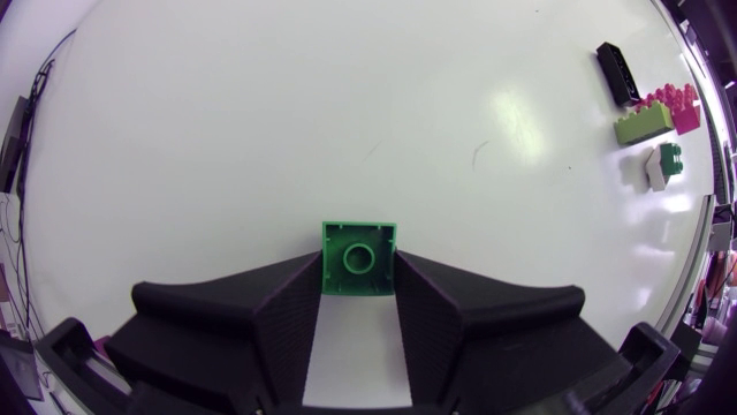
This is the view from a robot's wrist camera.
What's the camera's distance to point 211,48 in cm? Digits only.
16.0

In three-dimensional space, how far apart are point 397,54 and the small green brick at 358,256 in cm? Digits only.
12.6

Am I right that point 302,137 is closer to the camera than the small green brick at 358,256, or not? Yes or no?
No.

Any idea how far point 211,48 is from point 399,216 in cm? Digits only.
18.4

